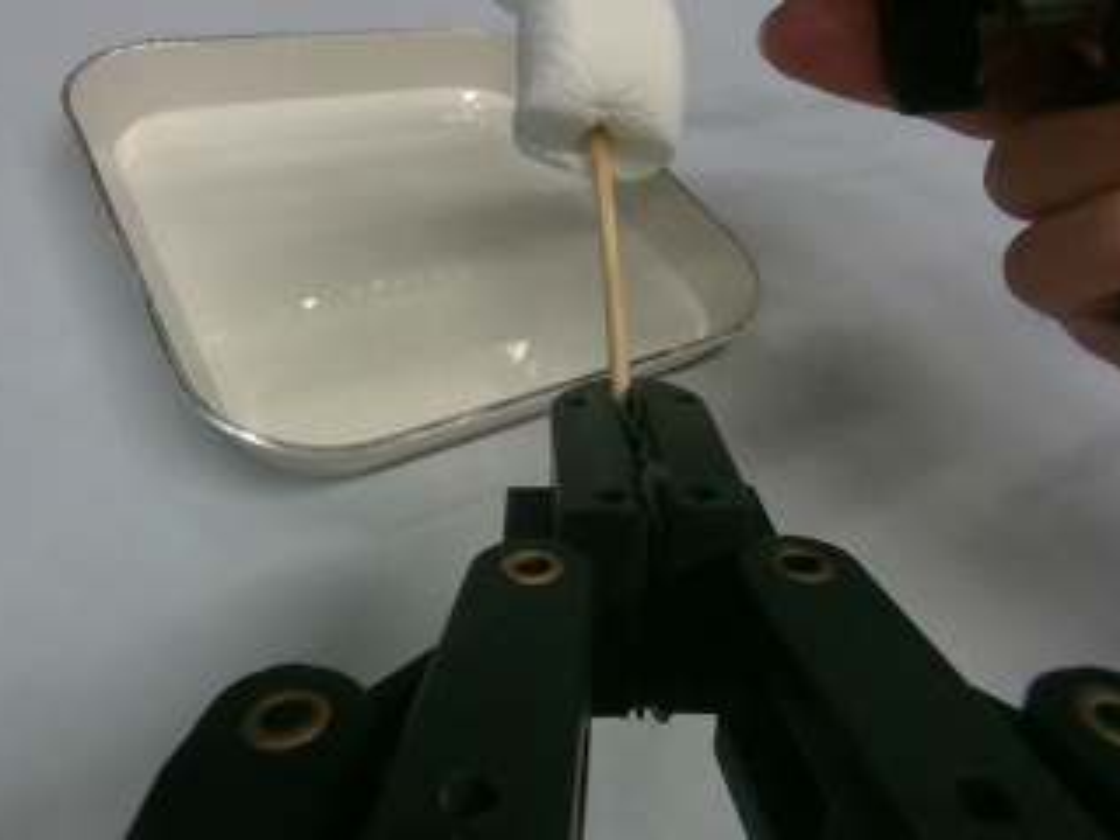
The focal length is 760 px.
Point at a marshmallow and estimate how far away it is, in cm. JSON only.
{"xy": [596, 78], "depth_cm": 12.1}
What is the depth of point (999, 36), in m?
0.155
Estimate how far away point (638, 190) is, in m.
0.236
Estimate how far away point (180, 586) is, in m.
0.140
